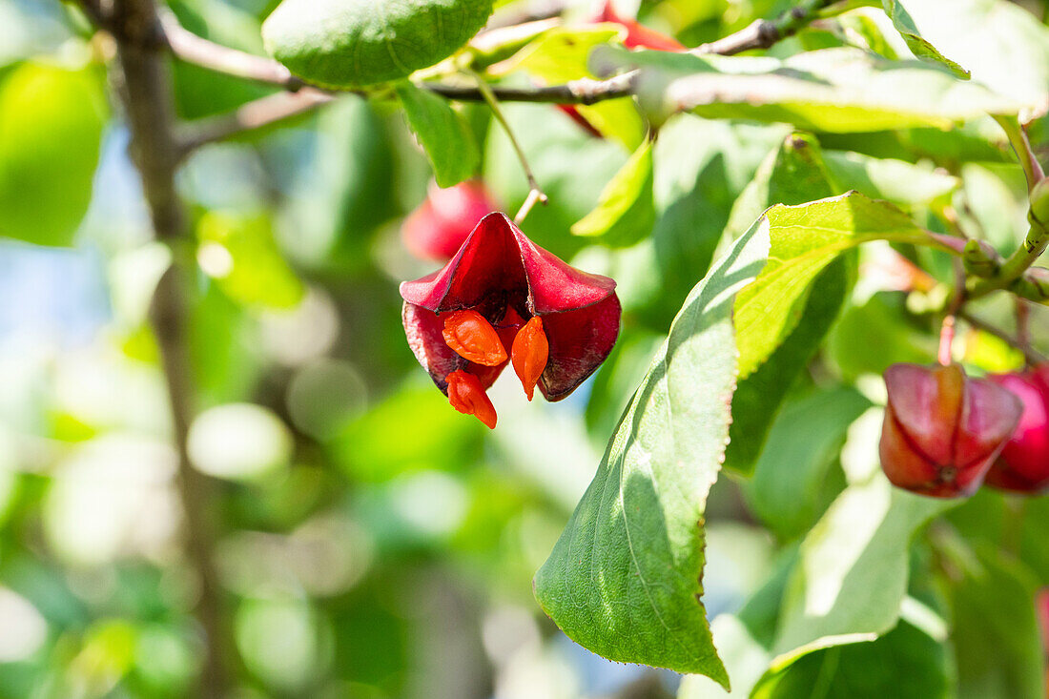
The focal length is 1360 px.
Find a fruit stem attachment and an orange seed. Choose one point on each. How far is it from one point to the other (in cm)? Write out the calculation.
Fruit stem attachment: at (517, 148), depth ~ 12.3 cm
Orange seed: at (473, 338), depth ~ 10.7 cm
Offset across the image ~ 1.8 cm
Depth offset = 12.3 - 10.7 = 1.6 cm
Total distance = sqrt(offset across the image**2 + depth offset**2) = sqrt(1.8**2 + 1.6**2) = 2.4 cm
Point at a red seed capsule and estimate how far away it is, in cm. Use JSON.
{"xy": [943, 428], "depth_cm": 12.1}
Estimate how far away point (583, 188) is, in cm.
15.9
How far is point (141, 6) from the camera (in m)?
0.15
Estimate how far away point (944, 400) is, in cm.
12.3
